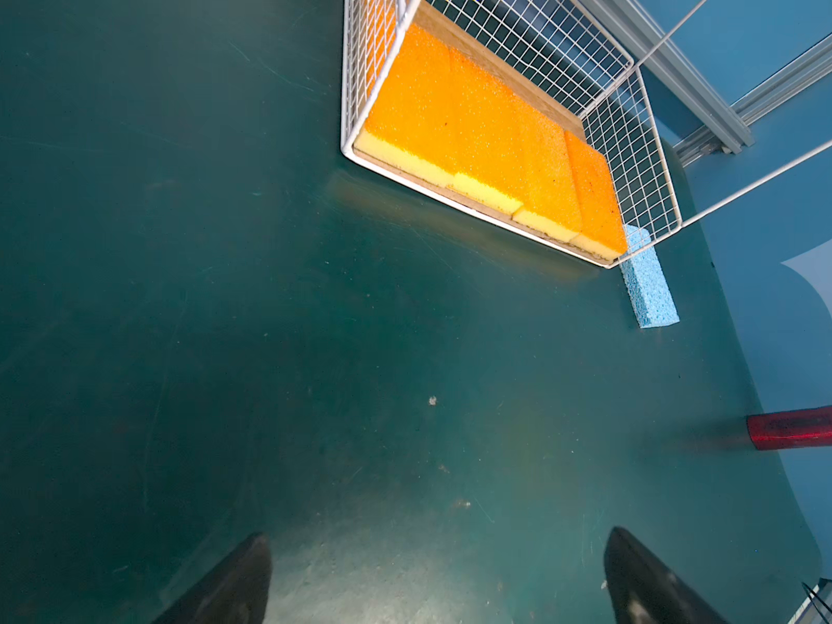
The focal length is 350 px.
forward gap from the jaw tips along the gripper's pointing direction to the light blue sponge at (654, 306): 30.2 centimeters
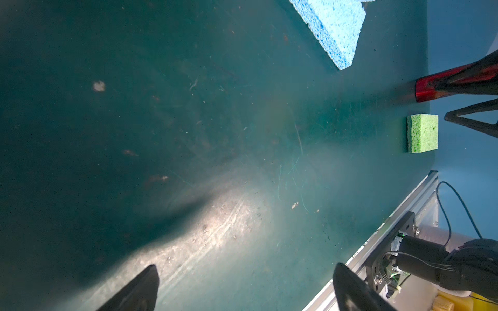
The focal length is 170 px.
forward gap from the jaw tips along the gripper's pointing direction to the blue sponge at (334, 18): 17.4 centimeters
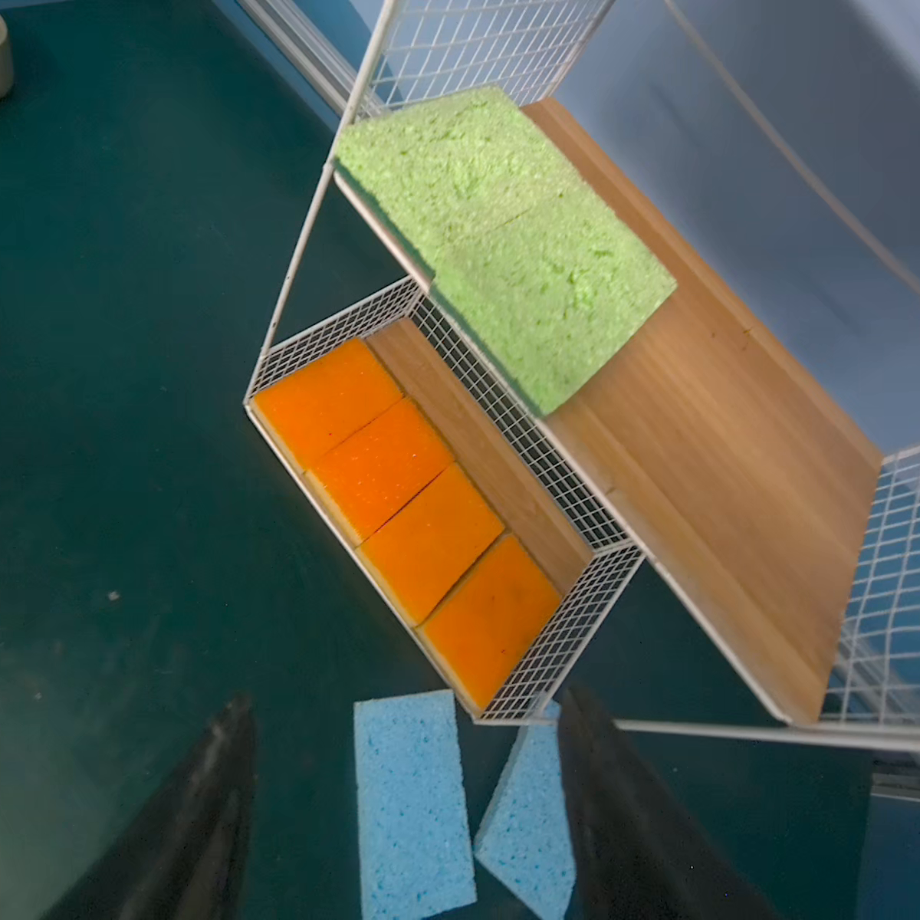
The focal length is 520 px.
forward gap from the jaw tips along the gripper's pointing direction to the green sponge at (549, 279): 15.9 centimeters
